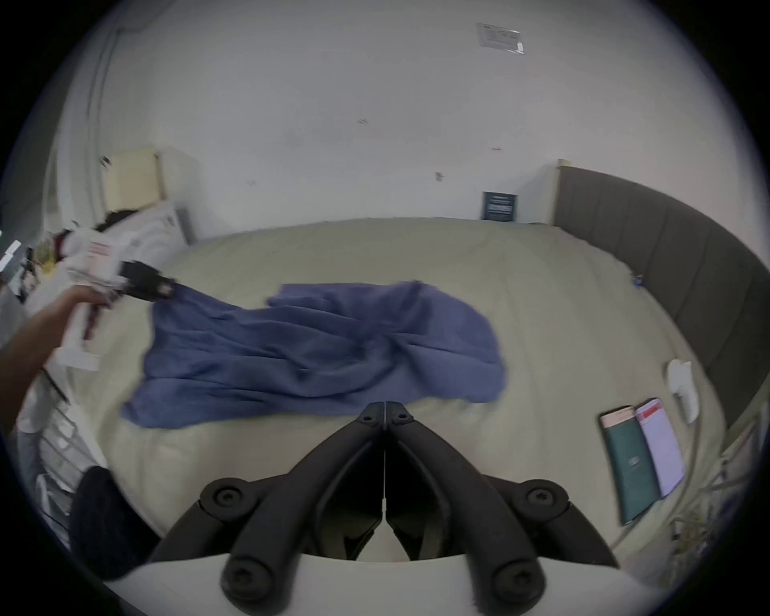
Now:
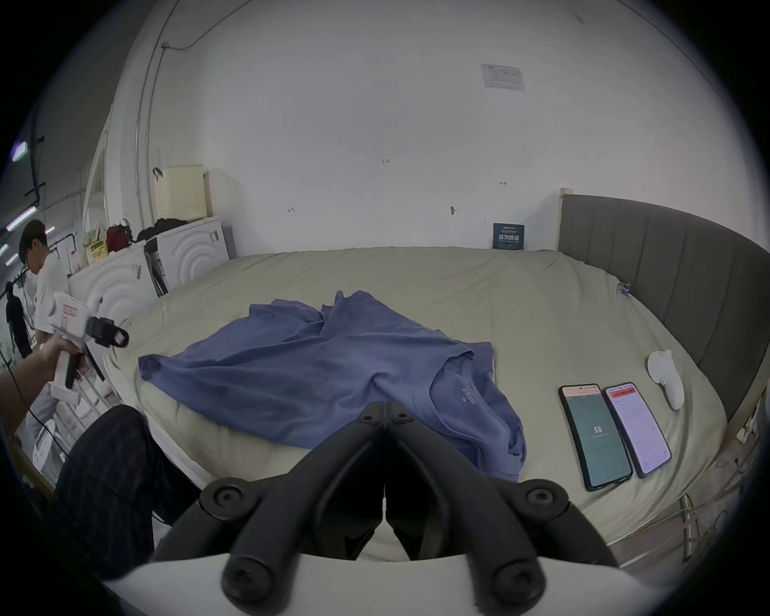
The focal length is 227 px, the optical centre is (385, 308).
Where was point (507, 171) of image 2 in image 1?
[501, 136]
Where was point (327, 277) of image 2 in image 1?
[297, 264]
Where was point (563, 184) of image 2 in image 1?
[560, 155]
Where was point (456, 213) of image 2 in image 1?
[443, 180]
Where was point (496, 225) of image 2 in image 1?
[486, 194]
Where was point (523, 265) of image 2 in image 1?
[528, 246]
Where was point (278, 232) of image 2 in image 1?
[239, 210]
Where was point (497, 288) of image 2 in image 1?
[510, 277]
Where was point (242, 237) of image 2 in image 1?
[199, 218]
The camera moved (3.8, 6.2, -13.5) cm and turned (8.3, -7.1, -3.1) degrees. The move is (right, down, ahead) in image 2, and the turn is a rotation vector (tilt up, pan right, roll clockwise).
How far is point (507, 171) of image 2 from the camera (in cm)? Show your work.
In image 1: (501, 136)
Lens distortion: too large to triangulate
Estimated depth: about 91.4 cm
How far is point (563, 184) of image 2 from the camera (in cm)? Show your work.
In image 1: (560, 155)
Lens distortion: too large to triangulate
Estimated depth: about 83.9 cm
